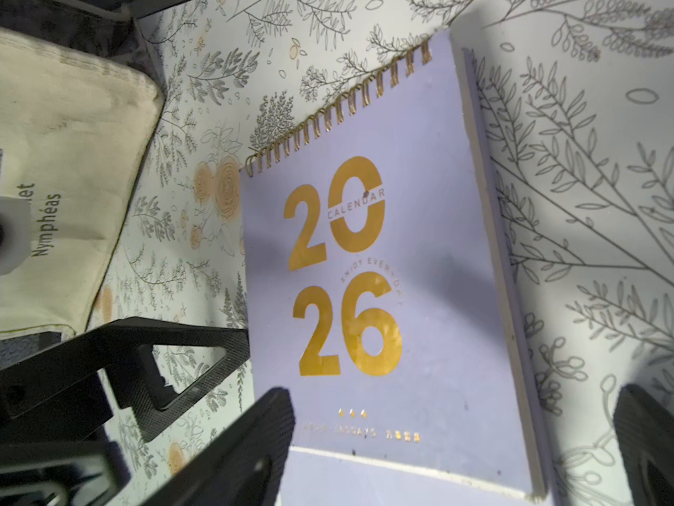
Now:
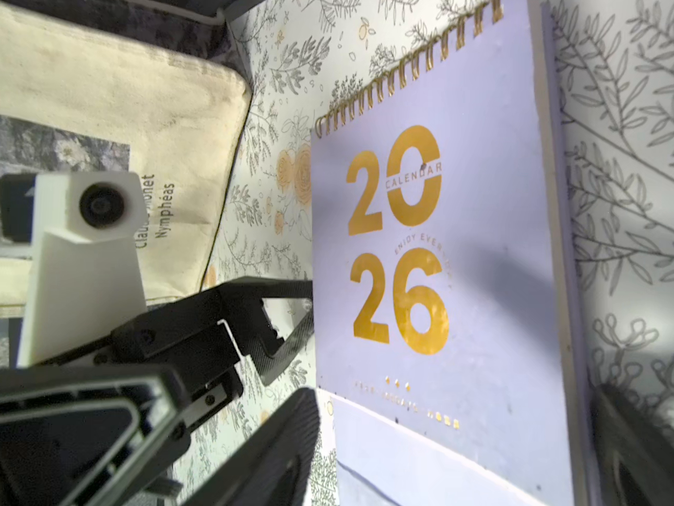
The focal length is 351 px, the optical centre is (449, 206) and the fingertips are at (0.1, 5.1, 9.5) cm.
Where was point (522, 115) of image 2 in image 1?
[455, 142]
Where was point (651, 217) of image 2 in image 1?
[538, 231]
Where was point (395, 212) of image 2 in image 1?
[339, 241]
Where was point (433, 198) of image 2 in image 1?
[378, 222]
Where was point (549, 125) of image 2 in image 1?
[479, 150]
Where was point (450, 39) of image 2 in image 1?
[385, 78]
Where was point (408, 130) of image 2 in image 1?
[348, 161]
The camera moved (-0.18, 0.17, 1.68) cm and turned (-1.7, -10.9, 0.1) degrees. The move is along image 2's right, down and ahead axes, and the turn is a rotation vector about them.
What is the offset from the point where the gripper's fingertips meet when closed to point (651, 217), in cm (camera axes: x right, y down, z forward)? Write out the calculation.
Match in image 1: (538, 231)
Lens distortion: small
Without the rotation = (538, 231) rotated by (1.7, 10.9, -0.1) degrees = (613, 222)
Disparity in x = 613 - 651 = -38 px
Pixels from centre = 613 - 449 = 164 px
Depth = (focal length * move right - pixels from centre * move ahead) / disparity = (351 * (-0.18) - 164 * 1.68) / (-38) = (-63.18 - 275.52) / (-38) = -338.7 / (-38) = 8.9 cm
Right of the camera = (x - centre x) * depth / focal length = (651 - 449) * 8.9 / 351 = 5.1 cm
Down from the camera = (y - centre y) * depth / focal length = (217 - 206) * 8.9 / 351 = 0.3 cm
Offset = (right, down, depth) - fingertips = (5.1, 0.3, 8.9) - (0.1, 5.1, 9.5) = (5.0, -4.8, -0.6) cm
Between the fingers? no
